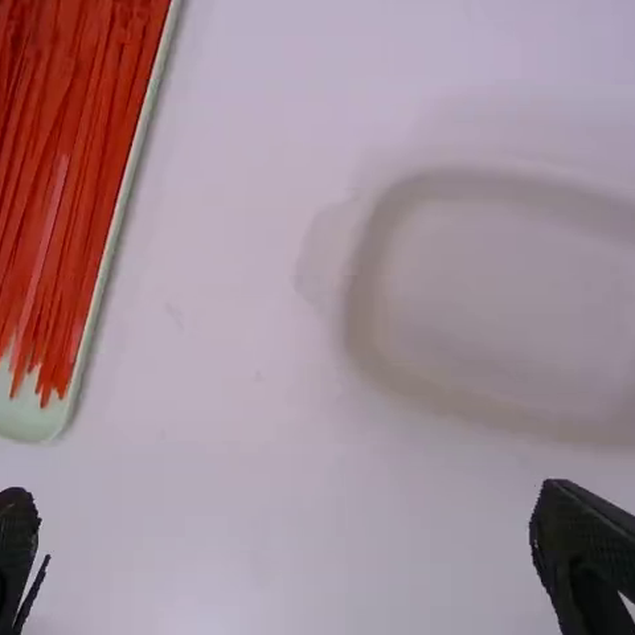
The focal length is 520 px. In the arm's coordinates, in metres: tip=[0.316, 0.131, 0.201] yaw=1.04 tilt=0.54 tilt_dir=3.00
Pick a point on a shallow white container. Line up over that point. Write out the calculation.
Shallow white container: at (480, 398)
Where the gripper would land: (371, 394)
Offset right in the image ≈ 0.064 m
Offset up in the image ≈ -0.002 m
Image right, in the arm's axes = (cos(yaw), sin(yaw)) = (cos(1.04), sin(1.04)) = (0.506, 0.862)
Image up, in the arm's axes = (-sin(yaw), cos(yaw)) = (-0.862, 0.506)
Move = offset right × image right + offset up × image up = 0.064 × (0.506, 0.862) + (-0.002) × (-0.862, 0.506) = (0.034, 0.054) m
New position = tip + move = (0.316, 0.131) + (0.034, 0.054) = (0.350, 0.185) m
Distance to move = √(0.034² + 0.054²) = 0.064 m
Lined up before moving (within 0.02 m)? 0.064 ≥ 0.02, so no
